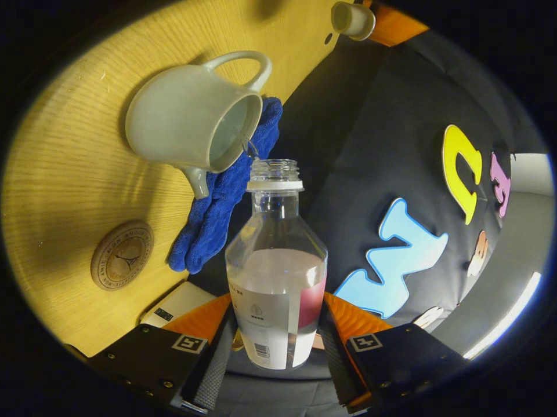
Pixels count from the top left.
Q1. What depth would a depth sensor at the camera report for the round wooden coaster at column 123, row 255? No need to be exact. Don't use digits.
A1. five inches

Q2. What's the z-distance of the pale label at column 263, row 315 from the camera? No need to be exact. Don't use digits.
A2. three inches

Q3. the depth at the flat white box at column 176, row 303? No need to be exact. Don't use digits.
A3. ten inches

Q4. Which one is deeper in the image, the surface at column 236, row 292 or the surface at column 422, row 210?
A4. the surface at column 422, row 210

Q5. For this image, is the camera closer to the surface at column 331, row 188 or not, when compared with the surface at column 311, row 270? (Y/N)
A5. N

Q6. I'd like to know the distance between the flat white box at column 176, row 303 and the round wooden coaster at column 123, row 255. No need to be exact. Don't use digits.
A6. eight inches

